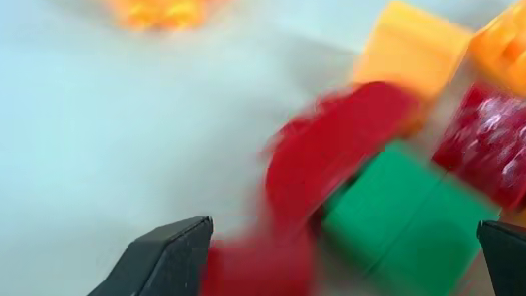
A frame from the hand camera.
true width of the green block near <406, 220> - 0.039 meters.
